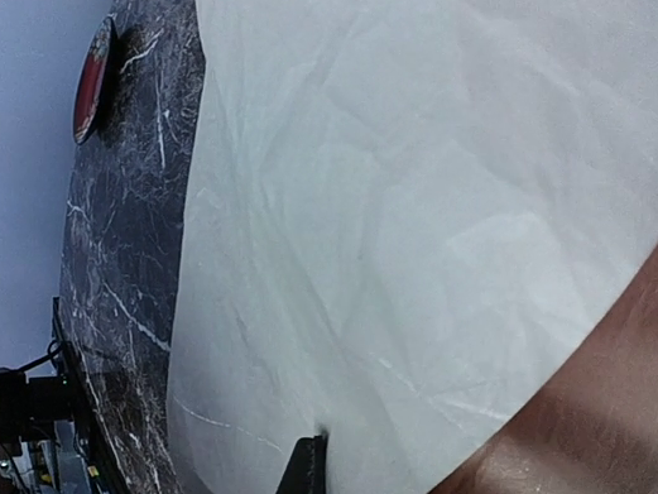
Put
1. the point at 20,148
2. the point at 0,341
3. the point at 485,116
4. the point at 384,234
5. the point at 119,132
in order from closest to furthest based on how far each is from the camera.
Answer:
the point at 485,116
the point at 384,234
the point at 119,132
the point at 20,148
the point at 0,341

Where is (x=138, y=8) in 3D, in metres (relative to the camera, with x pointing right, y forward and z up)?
(-0.206, 0.386, 0.257)

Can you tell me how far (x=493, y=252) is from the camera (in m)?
0.109

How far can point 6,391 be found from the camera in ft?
1.345

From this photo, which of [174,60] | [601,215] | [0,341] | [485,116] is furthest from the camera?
[0,341]

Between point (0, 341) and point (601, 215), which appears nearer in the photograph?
point (601, 215)

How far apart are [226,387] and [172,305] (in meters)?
0.083

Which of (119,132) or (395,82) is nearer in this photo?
(395,82)

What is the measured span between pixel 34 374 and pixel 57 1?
1.835 feet

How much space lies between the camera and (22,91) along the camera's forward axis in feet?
1.638

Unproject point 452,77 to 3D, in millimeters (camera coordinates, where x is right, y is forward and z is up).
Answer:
(37, 120, 51)

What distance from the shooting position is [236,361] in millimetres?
203

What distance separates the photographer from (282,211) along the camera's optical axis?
0.571ft

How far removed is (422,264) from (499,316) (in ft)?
0.091

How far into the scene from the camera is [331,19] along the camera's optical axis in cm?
16.1

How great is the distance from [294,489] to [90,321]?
0.453 m

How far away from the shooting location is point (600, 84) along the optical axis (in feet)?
0.288

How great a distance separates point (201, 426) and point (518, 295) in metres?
0.203

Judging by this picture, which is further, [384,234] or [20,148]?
[20,148]

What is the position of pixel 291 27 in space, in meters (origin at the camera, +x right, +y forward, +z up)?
(-0.017, 0.182, 0.101)

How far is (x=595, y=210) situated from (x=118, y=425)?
43.0 centimetres

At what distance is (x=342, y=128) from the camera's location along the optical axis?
5.99 inches

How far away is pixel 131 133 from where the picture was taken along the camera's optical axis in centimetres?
34.7
